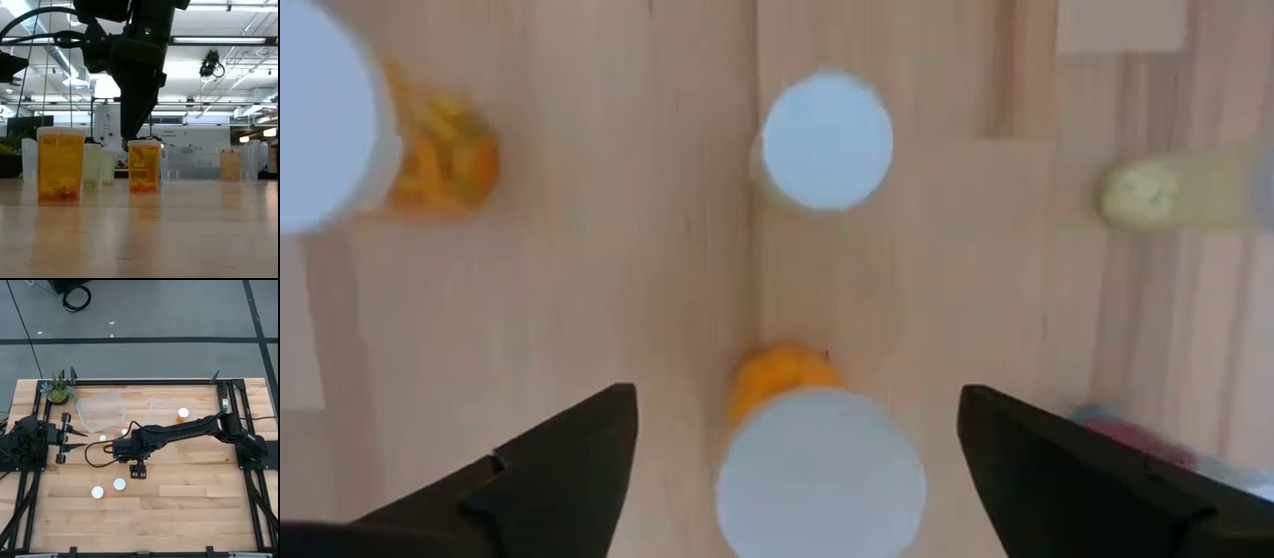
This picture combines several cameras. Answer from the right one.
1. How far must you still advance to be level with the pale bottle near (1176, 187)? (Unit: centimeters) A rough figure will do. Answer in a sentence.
To be level with the pale bottle near (1176, 187), the gripper must still advance 6 centimeters.
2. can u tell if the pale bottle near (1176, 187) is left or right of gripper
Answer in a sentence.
For alignment with the pale bottle near (1176, 187), the direction of travel is right.
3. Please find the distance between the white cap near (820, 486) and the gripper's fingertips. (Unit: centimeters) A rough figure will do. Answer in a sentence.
From the fingertips, the distance to the white cap near (820, 486) comes to 2 centimeters.
